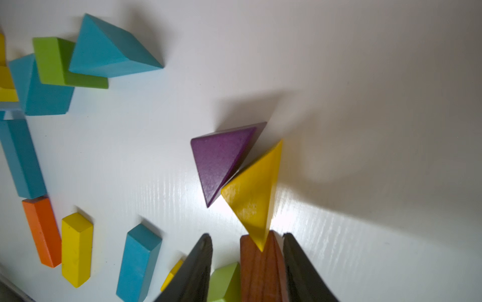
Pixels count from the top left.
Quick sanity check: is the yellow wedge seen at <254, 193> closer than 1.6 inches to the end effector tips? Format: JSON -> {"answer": true}
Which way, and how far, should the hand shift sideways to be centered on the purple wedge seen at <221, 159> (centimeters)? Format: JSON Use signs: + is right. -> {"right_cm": -1.3}
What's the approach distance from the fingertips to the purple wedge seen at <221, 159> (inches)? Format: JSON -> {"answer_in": 0.8}
